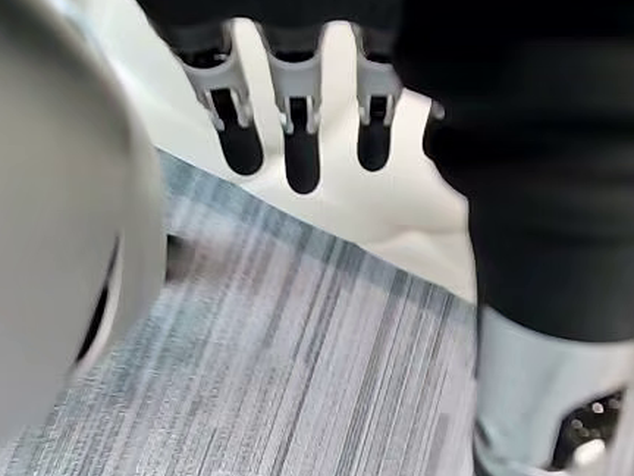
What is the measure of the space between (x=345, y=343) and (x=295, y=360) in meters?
0.093

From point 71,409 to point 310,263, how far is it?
363 mm

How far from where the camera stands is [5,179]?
13.5cm

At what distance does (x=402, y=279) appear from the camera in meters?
0.790

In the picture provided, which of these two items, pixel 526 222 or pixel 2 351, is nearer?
pixel 526 222

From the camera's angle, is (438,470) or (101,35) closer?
(101,35)

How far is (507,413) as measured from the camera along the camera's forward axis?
75mm

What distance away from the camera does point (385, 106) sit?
0.492 feet

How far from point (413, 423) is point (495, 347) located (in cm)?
79.8

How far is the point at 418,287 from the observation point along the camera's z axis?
0.809 meters

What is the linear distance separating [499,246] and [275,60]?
0.093 m

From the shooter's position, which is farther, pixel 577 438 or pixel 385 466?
pixel 385 466

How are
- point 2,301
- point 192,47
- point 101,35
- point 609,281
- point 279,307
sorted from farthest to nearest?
point 279,307
point 101,35
point 2,301
point 192,47
point 609,281

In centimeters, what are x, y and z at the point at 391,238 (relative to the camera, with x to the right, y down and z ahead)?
(9.7, 0.1, 56.9)

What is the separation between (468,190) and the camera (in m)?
0.064

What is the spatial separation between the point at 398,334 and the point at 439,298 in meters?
0.117

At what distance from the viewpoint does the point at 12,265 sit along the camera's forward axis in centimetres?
14.8

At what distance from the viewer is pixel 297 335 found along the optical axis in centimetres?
68.5

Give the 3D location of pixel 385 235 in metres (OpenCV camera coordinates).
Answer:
(0.089, -0.003, 0.565)

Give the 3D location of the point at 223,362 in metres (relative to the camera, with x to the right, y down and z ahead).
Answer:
(-0.130, 0.175, 0.627)

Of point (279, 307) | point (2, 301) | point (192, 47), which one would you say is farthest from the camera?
point (279, 307)

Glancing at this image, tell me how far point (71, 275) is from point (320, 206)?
377 millimetres

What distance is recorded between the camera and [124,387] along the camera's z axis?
566mm
